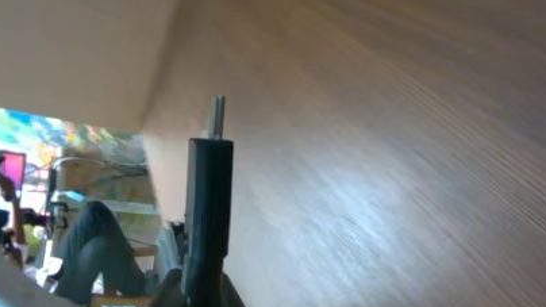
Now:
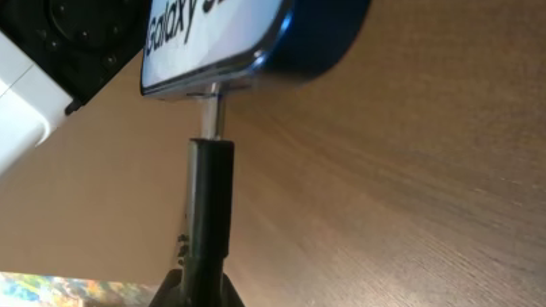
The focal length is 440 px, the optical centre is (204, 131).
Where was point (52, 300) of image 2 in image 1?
[31, 145]
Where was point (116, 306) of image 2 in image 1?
[94, 155]
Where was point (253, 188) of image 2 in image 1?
[234, 35]
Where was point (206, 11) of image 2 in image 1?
out of view
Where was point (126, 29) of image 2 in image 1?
moved
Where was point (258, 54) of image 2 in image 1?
moved
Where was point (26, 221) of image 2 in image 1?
out of view
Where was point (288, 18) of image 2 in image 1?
moved
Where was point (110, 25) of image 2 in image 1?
moved
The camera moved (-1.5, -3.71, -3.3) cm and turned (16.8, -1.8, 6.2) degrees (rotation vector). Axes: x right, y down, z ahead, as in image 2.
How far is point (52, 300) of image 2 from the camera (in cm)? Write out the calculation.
In image 1: (31, 145)
Lens distortion: small
Without the rotation = (31, 145) rotated by (-16.8, 1.8, -6.2) degrees = (47, 297)
Parallax in x = 47 - 52 = -5 px, too small to triangulate
Depth by eye ≈ 240.3 cm
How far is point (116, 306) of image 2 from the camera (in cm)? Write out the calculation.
In image 1: (94, 155)
Lens distortion: small
Without the rotation = (94, 155) rotated by (-16.8, 1.8, -6.2) degrees = (113, 302)
Parallax in y = 302 - 306 = -4 px, too small to triangulate
Depth by eye ≈ 240.8 cm
